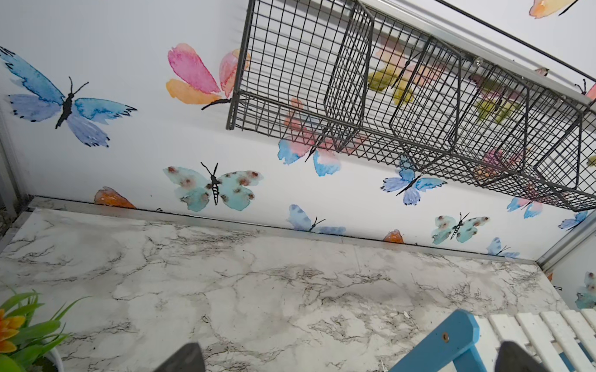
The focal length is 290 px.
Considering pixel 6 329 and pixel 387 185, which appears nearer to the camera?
pixel 6 329

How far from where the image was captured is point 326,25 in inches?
14.10

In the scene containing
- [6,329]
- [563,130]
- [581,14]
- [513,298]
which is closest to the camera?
[6,329]

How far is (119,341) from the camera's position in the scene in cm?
38.9

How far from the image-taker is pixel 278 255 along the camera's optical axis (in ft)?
1.760

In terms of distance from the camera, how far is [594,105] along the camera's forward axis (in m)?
0.436

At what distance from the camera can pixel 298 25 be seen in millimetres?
364

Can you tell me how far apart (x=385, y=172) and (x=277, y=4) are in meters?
0.317

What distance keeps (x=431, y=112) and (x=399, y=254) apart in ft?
1.027

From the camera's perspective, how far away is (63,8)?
37.3cm

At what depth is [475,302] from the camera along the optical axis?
587 millimetres

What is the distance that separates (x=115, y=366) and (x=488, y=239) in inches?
29.96

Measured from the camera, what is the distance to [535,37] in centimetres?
38.7

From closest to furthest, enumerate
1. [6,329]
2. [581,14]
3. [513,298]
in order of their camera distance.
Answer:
[6,329], [581,14], [513,298]

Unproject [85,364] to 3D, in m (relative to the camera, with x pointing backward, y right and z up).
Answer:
(-0.366, -0.230, -0.186)

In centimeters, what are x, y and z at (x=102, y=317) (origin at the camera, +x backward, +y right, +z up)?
(-40.3, -23.4, -15.2)

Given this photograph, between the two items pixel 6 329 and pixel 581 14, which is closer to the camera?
pixel 6 329

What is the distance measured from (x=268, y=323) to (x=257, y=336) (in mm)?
24

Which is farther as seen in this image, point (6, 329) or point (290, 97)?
point (290, 97)

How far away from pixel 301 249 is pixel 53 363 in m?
0.353

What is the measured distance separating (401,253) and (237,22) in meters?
0.515

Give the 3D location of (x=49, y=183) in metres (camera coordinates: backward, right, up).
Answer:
(-0.507, -0.365, 0.004)

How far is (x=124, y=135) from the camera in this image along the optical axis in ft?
1.538
